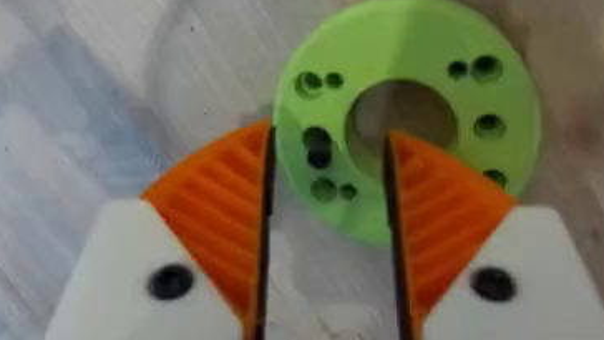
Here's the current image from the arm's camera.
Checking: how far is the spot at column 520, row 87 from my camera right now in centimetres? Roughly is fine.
It's 19 cm away.
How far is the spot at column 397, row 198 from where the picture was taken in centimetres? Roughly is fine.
About 17 cm from the camera.
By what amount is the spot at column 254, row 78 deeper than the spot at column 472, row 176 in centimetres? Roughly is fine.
The gap is 5 cm.
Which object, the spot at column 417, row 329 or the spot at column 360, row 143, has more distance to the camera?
The spot at column 360, row 143 is the farther one.
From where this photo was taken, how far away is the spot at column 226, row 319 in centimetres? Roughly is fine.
It's roughly 14 cm from the lens.
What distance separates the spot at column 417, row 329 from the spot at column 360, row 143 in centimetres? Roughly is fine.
approx 9 cm
